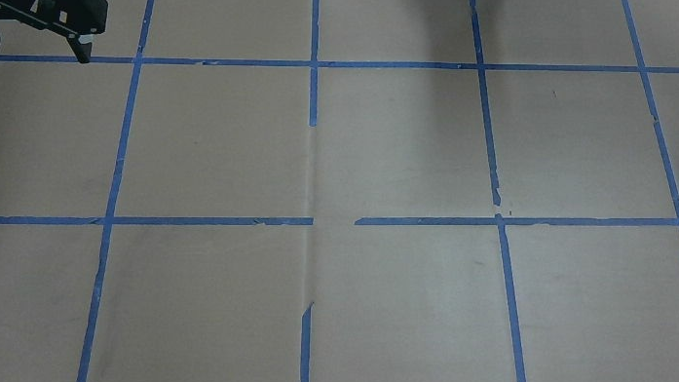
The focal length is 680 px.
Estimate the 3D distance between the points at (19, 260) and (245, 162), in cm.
29.1
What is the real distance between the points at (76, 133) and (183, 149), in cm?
14.4
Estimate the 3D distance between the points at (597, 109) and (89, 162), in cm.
69.0
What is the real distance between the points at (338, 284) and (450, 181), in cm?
19.9
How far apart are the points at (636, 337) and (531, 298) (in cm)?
12.8
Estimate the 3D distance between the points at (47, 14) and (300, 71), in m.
0.480
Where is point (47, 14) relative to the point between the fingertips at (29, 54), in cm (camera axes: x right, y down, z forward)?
4.3, -2.4, -6.1
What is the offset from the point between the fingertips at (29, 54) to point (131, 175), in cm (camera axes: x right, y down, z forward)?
-2.3, 12.6, 31.0
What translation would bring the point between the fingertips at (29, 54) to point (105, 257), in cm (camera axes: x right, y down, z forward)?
-3.5, 22.0, 25.5
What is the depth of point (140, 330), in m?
0.777
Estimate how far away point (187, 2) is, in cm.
101.8
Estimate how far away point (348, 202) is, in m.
0.870
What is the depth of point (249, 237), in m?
0.837
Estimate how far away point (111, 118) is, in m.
0.911
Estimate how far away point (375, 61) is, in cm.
98.2
